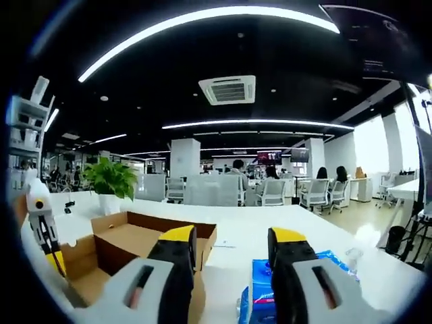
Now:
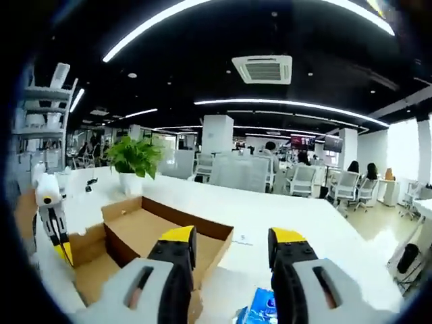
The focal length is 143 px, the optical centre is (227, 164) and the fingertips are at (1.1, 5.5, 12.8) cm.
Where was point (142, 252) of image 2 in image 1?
[140, 253]
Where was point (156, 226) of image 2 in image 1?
[147, 236]
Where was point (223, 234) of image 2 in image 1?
[207, 233]
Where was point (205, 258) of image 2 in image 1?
[199, 257]
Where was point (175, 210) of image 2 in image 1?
[164, 219]
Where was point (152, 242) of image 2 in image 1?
[150, 244]
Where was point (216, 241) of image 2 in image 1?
[202, 240]
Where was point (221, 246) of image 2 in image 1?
[205, 244]
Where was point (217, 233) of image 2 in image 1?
[204, 233]
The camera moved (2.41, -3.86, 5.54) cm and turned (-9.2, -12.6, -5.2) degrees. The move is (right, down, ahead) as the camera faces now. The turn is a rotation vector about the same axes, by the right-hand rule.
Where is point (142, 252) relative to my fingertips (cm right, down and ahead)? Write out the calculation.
In image 1: (140, 253)
Lens distortion: too large to triangulate
Depth ≈ 19.1 cm
Right of the camera ≈ -15.7 cm
Down from the camera ≈ 16.3 cm
Offset = (right, down, depth) - fingertips = (-15.7, 16.3, 19.1) - (1.1, 5.5, 12.8) = (-16.8, 10.8, 6.3) cm
Between the fingers? no
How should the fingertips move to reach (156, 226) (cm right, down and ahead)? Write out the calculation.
In image 1: (147, 236)
Lens distortion: too large to triangulate
Depth ≈ 29.5 cm
Right of the camera ≈ -17.3 cm
Down from the camera ≈ 15.3 cm
Offset = (right, down, depth) - fingertips = (-17.3, 15.3, 29.5) - (1.1, 5.5, 12.8) = (-18.4, 9.8, 16.7) cm
Between the fingers? no
